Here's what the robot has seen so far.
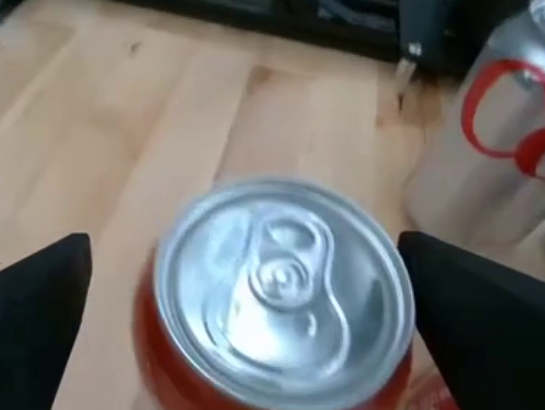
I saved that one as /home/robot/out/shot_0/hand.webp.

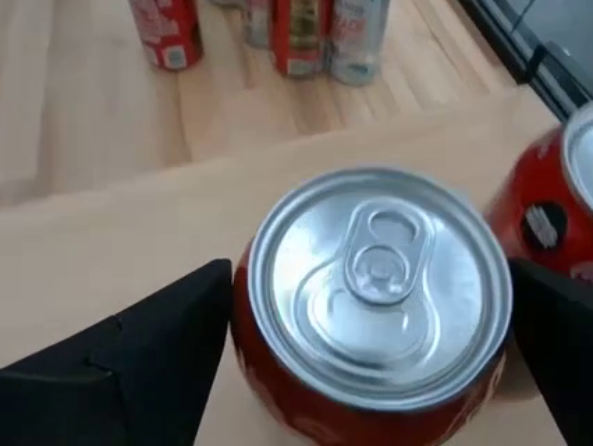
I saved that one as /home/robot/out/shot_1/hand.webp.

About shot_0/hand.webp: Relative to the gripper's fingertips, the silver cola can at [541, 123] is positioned 12 centimetres to the right, 1 centimetre up and 8 centimetres forward.
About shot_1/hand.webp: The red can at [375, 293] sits 9 centimetres from the camera.
